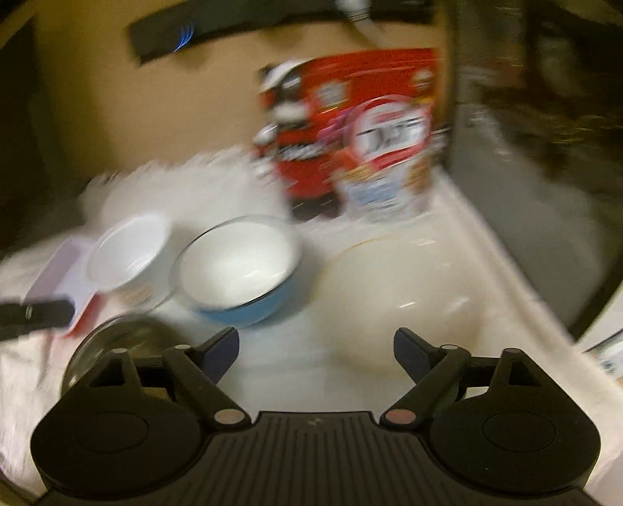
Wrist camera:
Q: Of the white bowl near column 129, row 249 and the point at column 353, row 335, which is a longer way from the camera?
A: The white bowl near column 129, row 249.
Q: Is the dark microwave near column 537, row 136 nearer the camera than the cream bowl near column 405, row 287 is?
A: Yes.
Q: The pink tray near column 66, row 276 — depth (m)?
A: About 0.364m.
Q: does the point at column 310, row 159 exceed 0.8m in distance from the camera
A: No.
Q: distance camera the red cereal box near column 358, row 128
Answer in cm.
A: About 33.5cm.
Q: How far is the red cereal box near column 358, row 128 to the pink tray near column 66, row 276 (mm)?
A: About 521mm.
